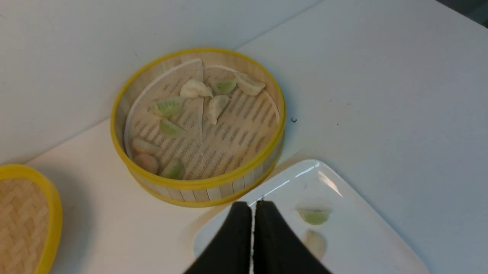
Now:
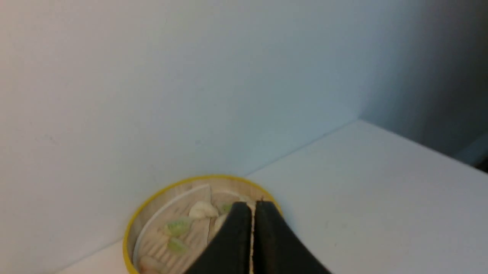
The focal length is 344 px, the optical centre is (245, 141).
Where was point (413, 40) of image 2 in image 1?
out of view
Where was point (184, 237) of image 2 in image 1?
[176, 118]
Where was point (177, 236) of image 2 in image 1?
[170, 117]
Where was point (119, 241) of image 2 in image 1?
[108, 119]
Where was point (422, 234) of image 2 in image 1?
[428, 114]
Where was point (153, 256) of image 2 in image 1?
[146, 138]
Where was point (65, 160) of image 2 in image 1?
[24, 36]
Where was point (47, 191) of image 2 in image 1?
[13, 73]
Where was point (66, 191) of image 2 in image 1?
[36, 71]
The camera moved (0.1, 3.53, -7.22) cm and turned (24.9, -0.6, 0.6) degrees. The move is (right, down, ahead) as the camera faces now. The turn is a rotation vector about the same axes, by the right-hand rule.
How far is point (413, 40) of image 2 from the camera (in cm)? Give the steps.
In image 1: out of view, so can't triangulate
Estimated depth: about 98.8 cm
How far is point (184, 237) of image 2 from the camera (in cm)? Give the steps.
In image 1: (176, 118)
Lens distortion: small
Without the rotation = (176, 118) rotated by (-24.9, 0.6, -0.6) degrees = (176, 274)
Parallax in y = 274 - 237 = 37 px
Pixels from centre = 274 - 141 = 133 px
Depth = (focal length * move down - pixels from centre * move ahead) / parallax = (344 * 3.53 - 133 * (-7.22)) / 37 = (1214.32 - (-960.26)) / 37 = 2174.58 / 37 = 58.8 cm
